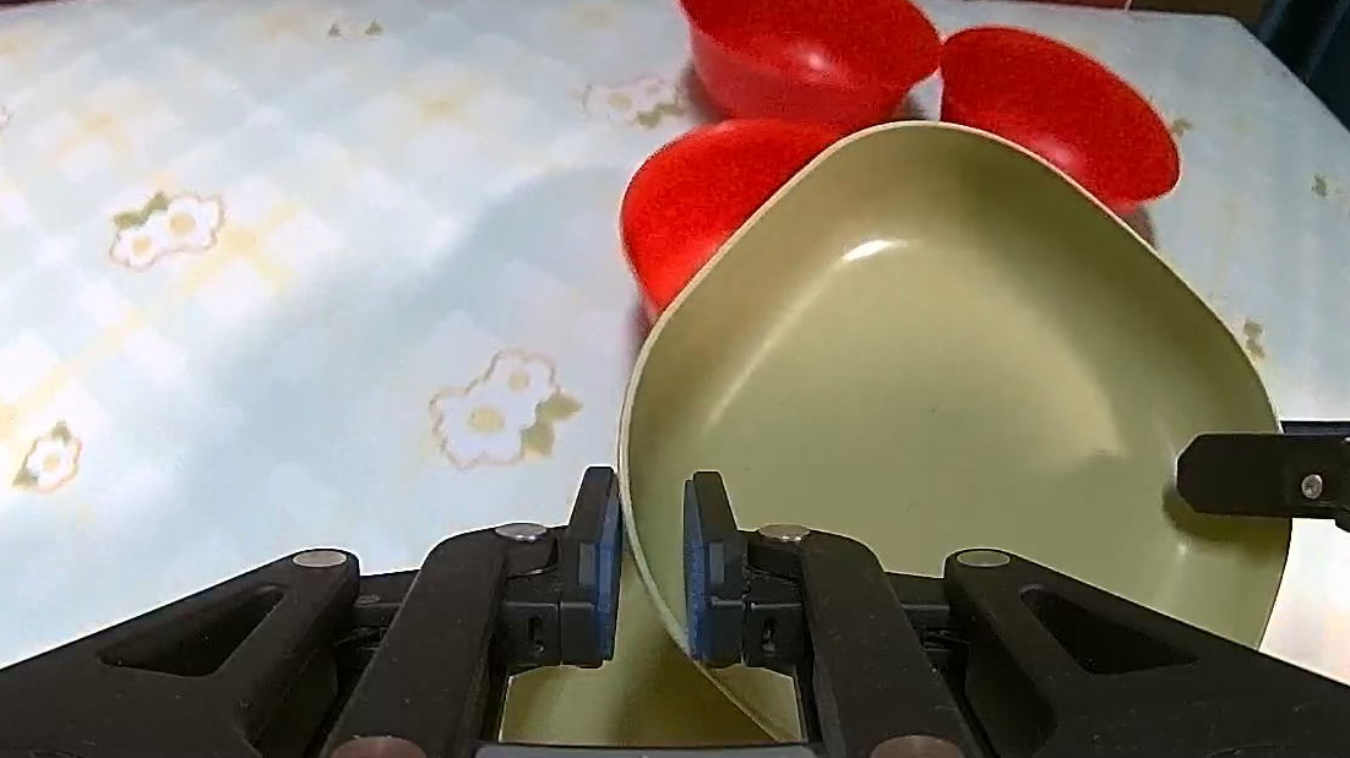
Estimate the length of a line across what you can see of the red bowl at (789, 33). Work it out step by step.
Actual size ≈ 10.5 cm
Edges: (689, 26), (938, 51)
Apparent size = √((938 - 689)² + (51 - 26)²) = 250 px
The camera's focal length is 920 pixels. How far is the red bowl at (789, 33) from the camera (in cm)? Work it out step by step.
Depth = focal length × actual size / apparent size = 920 × 10.5 / 250 = 38.6 cm
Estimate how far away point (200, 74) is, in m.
0.362
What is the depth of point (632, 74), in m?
0.398
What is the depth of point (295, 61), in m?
0.376
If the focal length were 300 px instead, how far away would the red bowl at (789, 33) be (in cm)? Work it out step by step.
Depth = focal length × actual size / apparent size = 300 × 10.5 / 250 = 12.6 cm
